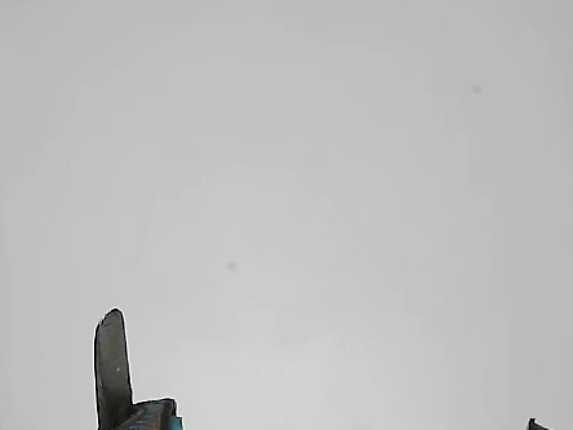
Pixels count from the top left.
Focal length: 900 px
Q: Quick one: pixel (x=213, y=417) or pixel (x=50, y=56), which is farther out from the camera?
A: pixel (x=50, y=56)
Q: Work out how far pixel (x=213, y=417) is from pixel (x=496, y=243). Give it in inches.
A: 4.6
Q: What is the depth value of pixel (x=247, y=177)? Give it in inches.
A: 12.7
